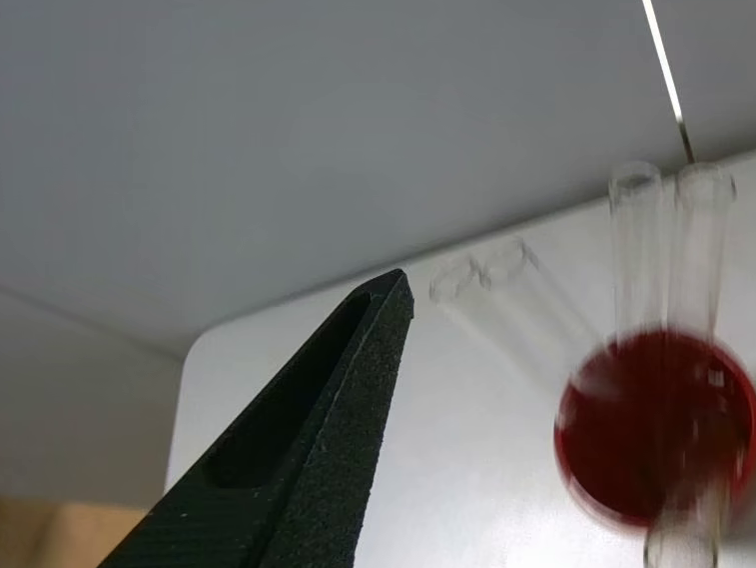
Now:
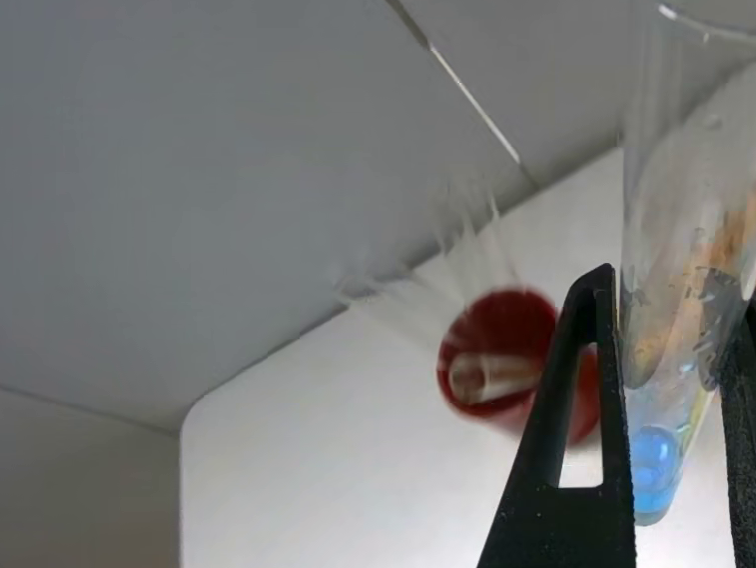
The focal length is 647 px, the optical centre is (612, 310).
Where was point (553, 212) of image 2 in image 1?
[712, 206]
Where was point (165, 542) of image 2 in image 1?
[152, 454]
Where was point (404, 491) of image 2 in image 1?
[456, 532]
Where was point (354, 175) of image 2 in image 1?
[472, 105]
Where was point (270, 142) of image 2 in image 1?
[373, 38]
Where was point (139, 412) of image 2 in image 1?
[141, 330]
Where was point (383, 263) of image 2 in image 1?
[475, 219]
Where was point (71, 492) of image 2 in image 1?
[50, 395]
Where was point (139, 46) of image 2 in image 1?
out of view
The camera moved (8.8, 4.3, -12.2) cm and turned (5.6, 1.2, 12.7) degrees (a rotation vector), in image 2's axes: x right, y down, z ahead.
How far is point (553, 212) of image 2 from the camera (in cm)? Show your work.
Same point in image 1: (712, 206)
Lens distortion: small
With the camera's turn undone = (712, 206) rotated by (-5.6, -1.2, -12.7) degrees = (679, 252)
Disparity in x = 679 − 553 = 126 px
Pixels from centre = 679 − 612 = 67 px
Depth = (focal length × move right − pixels from centre × move ahead) / disparity = (647 × 8.8 − 67 × (-12.2)) / 126 = (5693.6 − (-817.4)) / 126 = 6511 / 126 = 51.7 cm
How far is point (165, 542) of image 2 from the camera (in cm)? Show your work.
Same point in image 1: (152, 454)
Lens distortion: small
With the camera's turn undone = (152, 454) rotated by (-5.6, -1.2, -12.7) degrees = (167, 630)
Disparity in y = 630 − 542 = 88 px
Pixels from centre = 630 − 310 = 320 px
Depth = (focal length × move down − pixels from centre × move ahead) / disparity = (647 × 4.3 − 320 × (-12.2)) / 88 = (2782.1 − (-3904)) / 88 = 6686.1 / 88 = 76.0 cm
